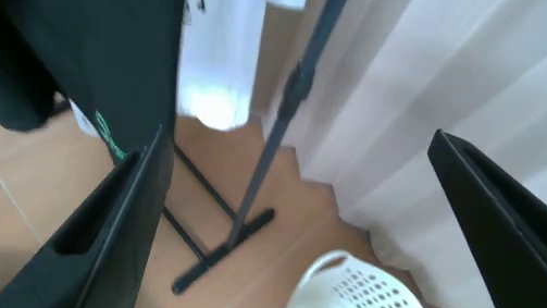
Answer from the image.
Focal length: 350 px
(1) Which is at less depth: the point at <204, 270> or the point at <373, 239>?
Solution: The point at <204, 270>
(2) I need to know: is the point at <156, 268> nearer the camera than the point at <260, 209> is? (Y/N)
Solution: Y
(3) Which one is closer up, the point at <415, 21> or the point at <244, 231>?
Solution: The point at <415, 21>
